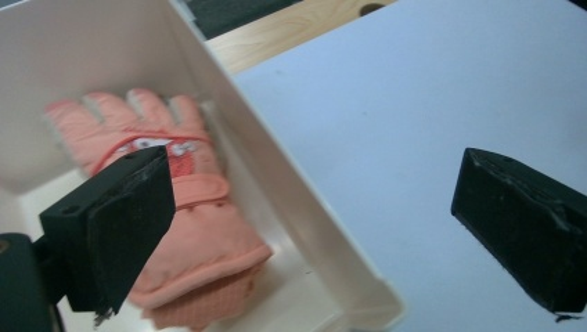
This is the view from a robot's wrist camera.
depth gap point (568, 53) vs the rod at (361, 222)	no rod visible
the pink glove at (187, 208) distance to camera	7.7 inches
measured depth of point (525, 141)	12.5 inches
point (338, 103) camera range	13.5 inches
